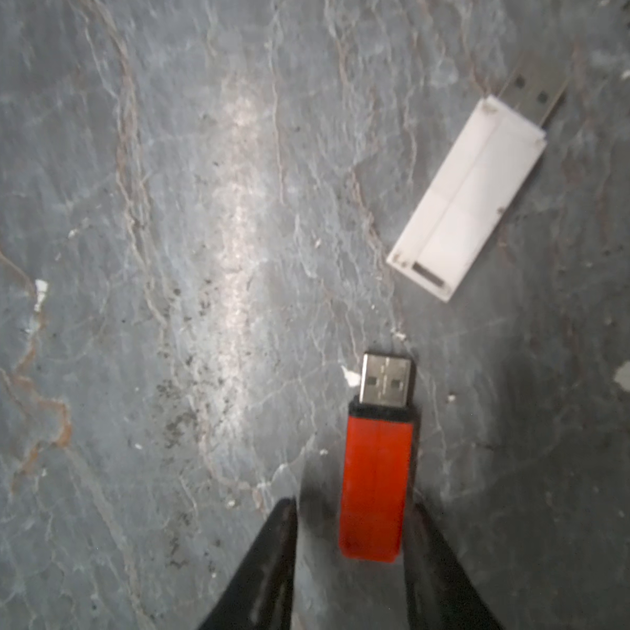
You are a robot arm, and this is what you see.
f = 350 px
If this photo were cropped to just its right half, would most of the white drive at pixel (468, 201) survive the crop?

Yes.

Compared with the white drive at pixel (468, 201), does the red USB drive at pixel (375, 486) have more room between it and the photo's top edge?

Yes.

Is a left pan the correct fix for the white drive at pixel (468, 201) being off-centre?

No.

